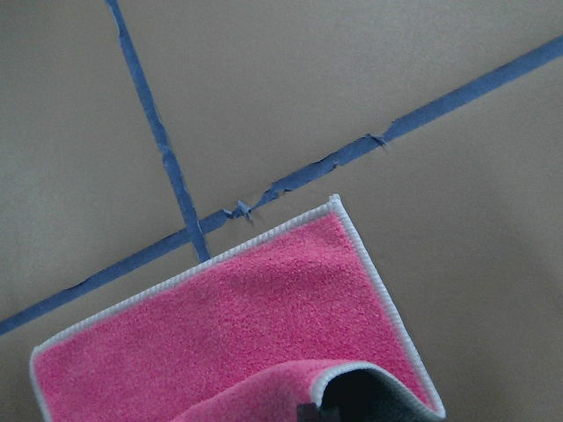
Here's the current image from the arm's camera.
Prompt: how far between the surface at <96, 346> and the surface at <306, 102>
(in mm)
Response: About 216 millimeters.

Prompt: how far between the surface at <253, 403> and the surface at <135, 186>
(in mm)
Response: About 174 millimeters.

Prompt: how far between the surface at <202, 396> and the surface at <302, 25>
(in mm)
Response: About 242 millimeters.

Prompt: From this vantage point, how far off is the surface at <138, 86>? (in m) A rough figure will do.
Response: I'd say 0.30 meters.

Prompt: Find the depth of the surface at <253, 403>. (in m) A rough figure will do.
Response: That's 0.18 meters.

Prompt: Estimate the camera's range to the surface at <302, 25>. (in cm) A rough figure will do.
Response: It's about 26 centimeters away.

